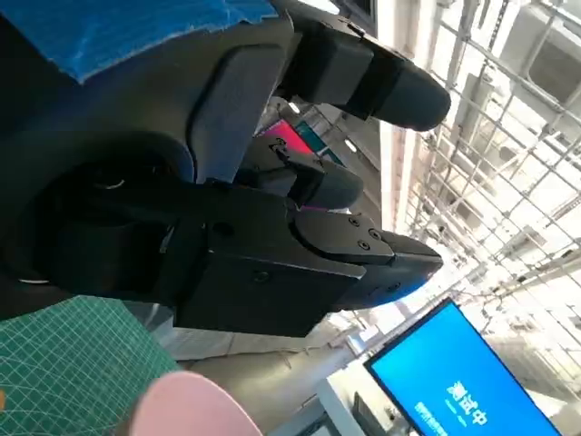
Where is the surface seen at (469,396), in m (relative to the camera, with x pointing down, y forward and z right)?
(0.559, 1.119, 0.573)

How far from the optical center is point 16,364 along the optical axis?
0.876 feet

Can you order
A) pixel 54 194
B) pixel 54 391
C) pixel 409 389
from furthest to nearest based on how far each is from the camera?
pixel 409 389
pixel 54 391
pixel 54 194

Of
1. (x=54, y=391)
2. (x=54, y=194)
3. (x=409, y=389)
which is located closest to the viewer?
(x=54, y=194)

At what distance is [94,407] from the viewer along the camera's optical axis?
309mm

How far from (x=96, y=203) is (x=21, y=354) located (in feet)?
0.993

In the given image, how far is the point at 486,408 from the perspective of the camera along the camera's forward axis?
1117mm

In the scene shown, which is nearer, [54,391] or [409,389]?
[54,391]

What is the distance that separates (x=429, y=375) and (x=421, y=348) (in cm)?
8.6

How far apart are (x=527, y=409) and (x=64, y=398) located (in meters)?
1.353

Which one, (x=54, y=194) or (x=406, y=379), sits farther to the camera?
(x=406, y=379)

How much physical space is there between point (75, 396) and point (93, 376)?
0.033 metres

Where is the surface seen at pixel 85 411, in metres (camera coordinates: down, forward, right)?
(0.161, 0.297, -0.171)

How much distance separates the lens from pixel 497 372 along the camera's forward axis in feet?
3.770

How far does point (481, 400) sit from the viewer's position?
1.121m

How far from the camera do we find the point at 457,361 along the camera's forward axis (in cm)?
114.1

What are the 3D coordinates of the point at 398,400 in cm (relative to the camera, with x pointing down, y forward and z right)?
(55.7, 109.6, 34.0)

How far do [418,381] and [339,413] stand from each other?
0.299 metres

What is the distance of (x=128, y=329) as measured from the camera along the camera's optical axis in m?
0.427

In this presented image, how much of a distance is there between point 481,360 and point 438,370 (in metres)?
0.153

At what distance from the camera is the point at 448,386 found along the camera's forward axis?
1119 mm

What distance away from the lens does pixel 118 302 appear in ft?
1.465
